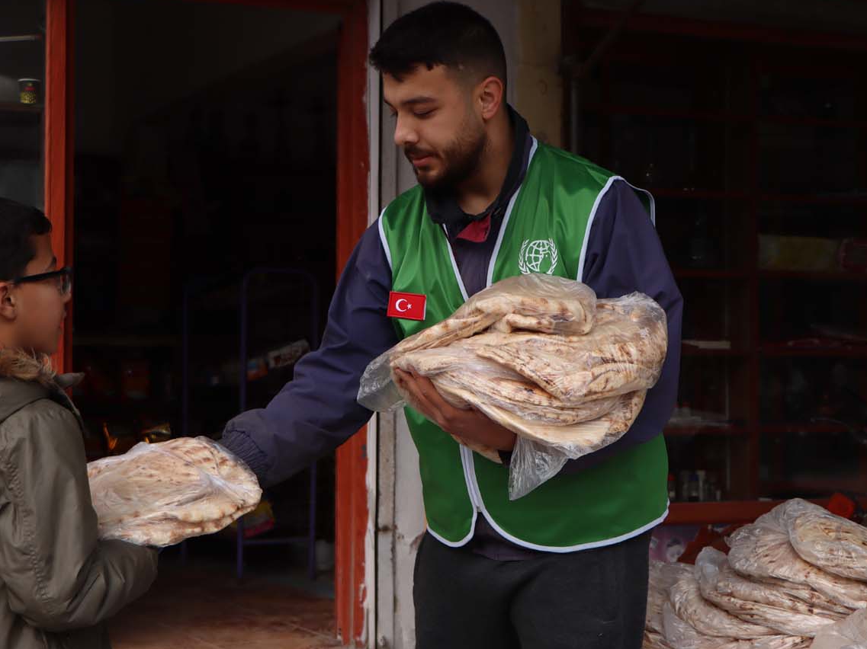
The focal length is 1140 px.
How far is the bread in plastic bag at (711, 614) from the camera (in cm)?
322.9
